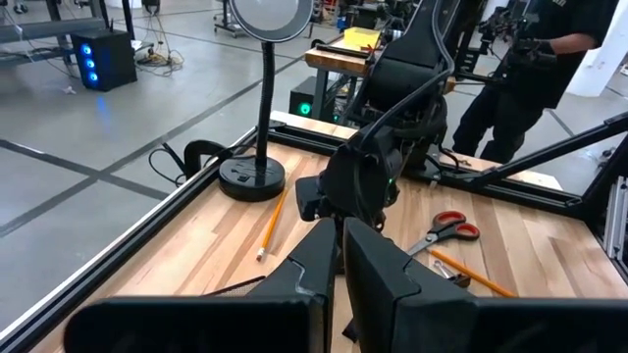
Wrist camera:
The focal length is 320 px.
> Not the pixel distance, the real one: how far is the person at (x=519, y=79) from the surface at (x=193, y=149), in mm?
1356 millimeters.
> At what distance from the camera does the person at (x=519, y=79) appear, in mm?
1335 millimeters.
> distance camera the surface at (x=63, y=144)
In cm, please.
225.5 centimeters.
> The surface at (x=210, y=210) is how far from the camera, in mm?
549 millimeters.
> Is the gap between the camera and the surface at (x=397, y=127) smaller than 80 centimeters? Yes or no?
Yes.
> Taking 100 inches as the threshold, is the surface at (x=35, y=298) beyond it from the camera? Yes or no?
No.
